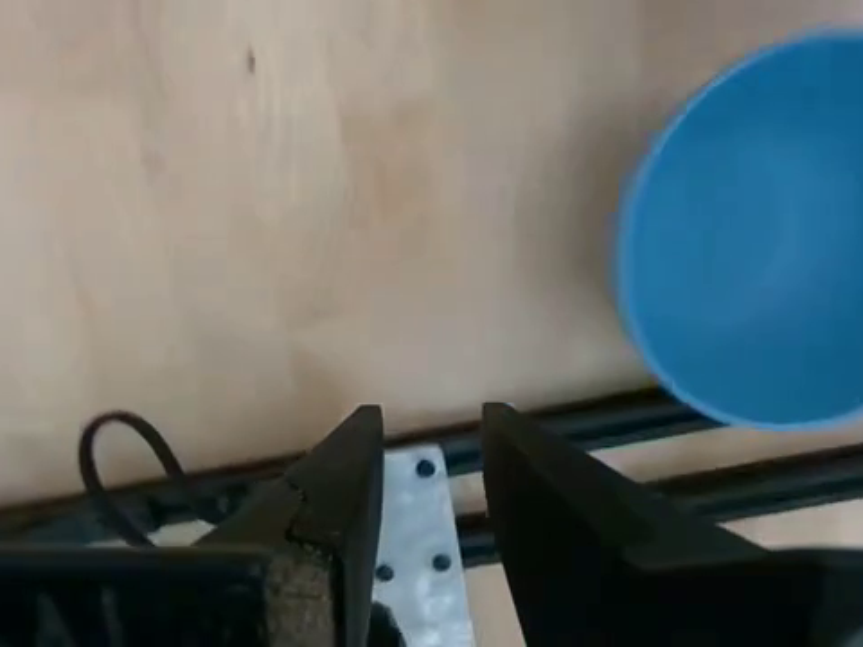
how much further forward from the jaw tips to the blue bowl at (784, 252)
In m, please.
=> 0.18
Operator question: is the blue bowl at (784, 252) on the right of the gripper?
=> Yes.
